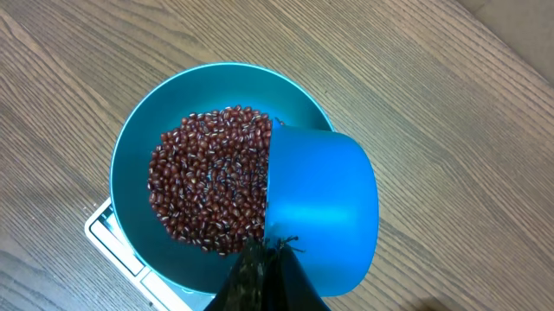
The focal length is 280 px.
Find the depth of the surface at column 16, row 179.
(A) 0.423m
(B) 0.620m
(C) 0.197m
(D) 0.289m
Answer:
(D) 0.289m
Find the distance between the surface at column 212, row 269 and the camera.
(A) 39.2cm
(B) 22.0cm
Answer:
(B) 22.0cm
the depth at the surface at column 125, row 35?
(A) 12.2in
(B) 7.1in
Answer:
(A) 12.2in
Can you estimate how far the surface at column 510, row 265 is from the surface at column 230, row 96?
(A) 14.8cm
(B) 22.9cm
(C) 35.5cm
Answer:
(C) 35.5cm
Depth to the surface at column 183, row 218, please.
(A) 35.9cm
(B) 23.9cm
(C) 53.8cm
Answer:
(B) 23.9cm
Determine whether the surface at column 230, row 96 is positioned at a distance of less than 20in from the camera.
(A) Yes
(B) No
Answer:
(A) Yes
